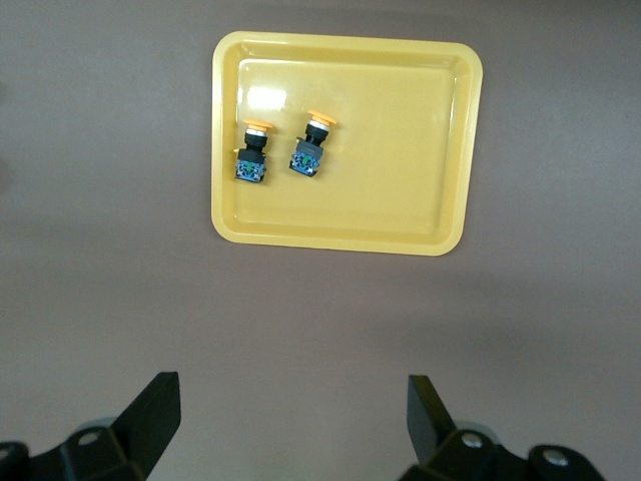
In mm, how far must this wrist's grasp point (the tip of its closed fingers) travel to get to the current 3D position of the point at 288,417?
484

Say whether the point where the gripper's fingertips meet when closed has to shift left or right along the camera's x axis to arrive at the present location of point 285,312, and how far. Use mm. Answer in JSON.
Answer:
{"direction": "left", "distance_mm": 43}

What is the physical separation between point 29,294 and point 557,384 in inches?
31.47

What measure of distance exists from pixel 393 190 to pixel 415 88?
0.13 m

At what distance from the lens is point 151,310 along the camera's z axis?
57.3 cm

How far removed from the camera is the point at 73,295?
0.57 m

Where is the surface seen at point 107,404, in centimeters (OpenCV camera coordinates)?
(-34.0, 25.6, 60.7)

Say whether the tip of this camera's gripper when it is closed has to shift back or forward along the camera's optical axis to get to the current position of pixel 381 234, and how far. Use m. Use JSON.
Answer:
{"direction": "forward", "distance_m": 0.373}

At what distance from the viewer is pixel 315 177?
529 mm

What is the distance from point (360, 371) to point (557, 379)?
11.46 inches

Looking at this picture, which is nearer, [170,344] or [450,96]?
[450,96]

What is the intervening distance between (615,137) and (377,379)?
1.515 ft

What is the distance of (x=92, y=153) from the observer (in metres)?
0.53

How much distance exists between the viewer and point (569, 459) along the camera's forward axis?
94 mm

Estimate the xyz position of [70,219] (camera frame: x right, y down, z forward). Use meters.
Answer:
(-0.363, -0.032, 0.552)

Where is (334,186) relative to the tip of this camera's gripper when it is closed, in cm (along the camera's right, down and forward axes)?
(2.6, -13.5, 36.6)

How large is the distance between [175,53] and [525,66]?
452 millimetres

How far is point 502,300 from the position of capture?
0.55 m

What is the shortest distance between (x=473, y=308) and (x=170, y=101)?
0.51 m

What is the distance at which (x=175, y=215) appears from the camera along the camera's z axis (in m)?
0.55

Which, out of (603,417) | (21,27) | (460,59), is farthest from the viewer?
(603,417)

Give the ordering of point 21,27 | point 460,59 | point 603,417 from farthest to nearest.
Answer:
point 603,417 > point 21,27 > point 460,59

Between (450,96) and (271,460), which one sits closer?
(450,96)

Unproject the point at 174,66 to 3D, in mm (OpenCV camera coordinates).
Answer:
(-196, -232, 508)

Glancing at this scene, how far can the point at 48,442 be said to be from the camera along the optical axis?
62.4cm

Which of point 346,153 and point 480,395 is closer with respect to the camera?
point 346,153

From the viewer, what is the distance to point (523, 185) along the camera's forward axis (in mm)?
517
